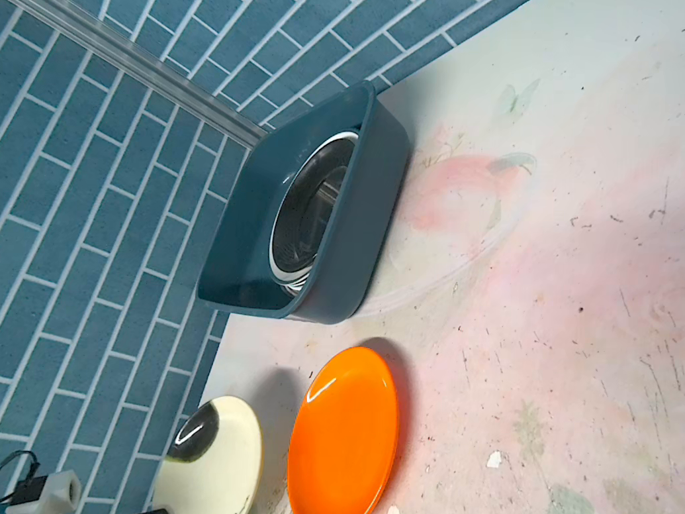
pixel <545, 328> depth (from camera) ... 275 mm
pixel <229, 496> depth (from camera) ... 453 mm
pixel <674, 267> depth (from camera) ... 219 mm
